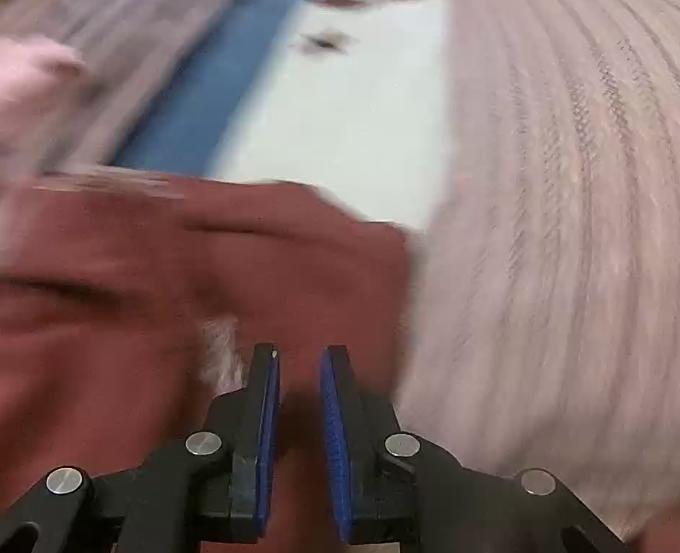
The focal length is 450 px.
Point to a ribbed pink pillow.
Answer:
[628, 189]

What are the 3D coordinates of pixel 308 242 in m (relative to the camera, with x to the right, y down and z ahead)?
(-0.012, -0.013, 0.166)

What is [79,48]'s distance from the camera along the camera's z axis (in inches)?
14.96

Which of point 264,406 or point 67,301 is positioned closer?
point 264,406

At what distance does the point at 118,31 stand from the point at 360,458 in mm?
488

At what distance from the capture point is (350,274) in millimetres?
162

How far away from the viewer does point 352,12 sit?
315 mm

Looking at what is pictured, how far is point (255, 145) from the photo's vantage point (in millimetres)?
243

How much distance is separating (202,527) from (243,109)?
9.95 inches

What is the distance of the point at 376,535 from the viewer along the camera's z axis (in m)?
0.067

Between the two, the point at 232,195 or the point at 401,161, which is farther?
the point at 401,161

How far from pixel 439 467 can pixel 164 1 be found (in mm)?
526

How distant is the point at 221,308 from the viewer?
0.148 meters

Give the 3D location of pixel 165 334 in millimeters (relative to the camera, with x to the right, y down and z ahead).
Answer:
(-56, 20, 137)

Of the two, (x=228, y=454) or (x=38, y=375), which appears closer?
(x=228, y=454)

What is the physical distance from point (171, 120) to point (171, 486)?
264 mm

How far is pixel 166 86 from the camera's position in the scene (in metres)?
0.298

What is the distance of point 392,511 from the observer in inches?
2.66
